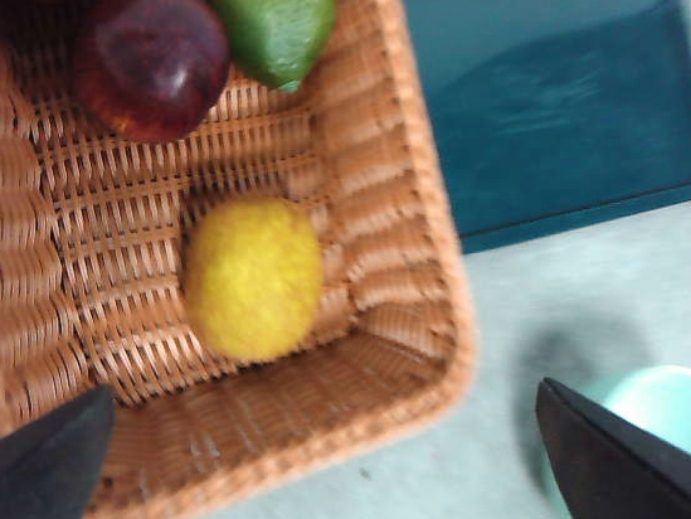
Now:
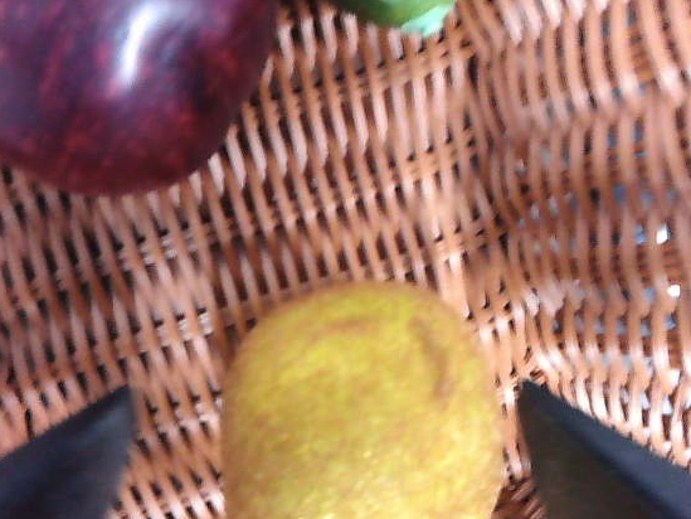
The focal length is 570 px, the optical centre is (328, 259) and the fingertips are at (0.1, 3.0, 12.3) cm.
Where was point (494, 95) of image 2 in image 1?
[322, 133]
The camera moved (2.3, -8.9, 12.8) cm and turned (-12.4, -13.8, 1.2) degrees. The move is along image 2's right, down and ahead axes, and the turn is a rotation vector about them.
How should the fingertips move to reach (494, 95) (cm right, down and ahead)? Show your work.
Match in image 1: (322, 133)
Lens distortion: small
Without the rotation = (322, 133) rotated by (12.4, 13.8, -1.2) degrees = (463, -13)
Disparity in y = -13 − 95 = -108 px
Pixels from centre = -13 − 259 = -272 px
Depth = (focal length × move down − pixels from centre × move ahead) ÷ disparity = (570 × (-8.9) − (-272) × 12.8) ÷ (-108) = (-5073 − (-3481.6)) ÷ (-108) = -1591.4 ÷ (-108) = 14.7 cm
Right of the camera = (x − centre x) × depth ÷ focal length = (494 − 328) × 14.7 ÷ 570 = 4.3 cm
Down from the camera = (y − centre y) × depth ÷ focal length = (95 − 259) × 14.7 ÷ 570 = -4.2 cm
Offset = (right, down, depth) − fingertips = (4.3, -4.2, 14.7) − (0.1, 3.0, 12.3) = (4.2, -7.2, 2.4) cm
Would the fingertips close on that exact spot? no
